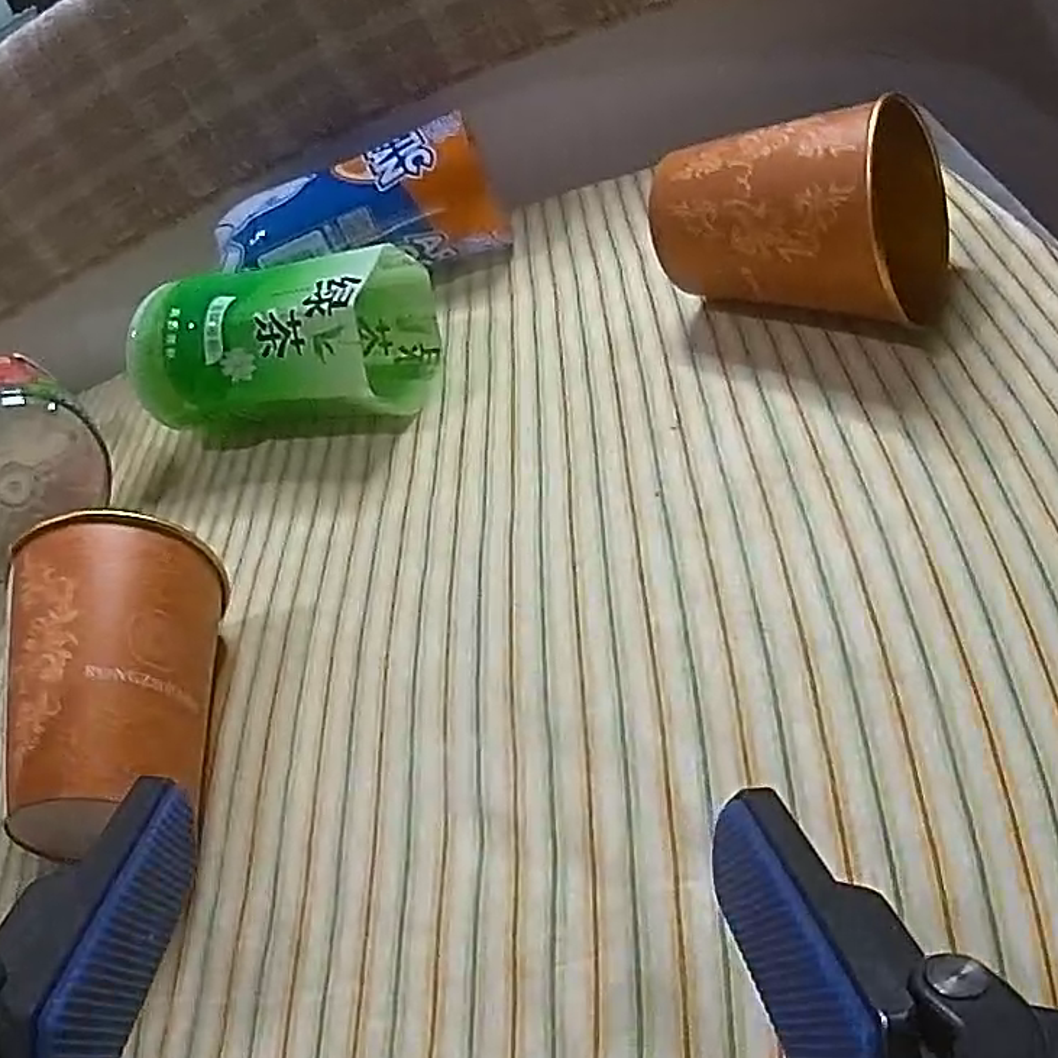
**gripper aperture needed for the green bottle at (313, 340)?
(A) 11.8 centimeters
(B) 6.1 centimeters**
B

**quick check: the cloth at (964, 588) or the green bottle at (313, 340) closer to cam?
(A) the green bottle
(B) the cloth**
B

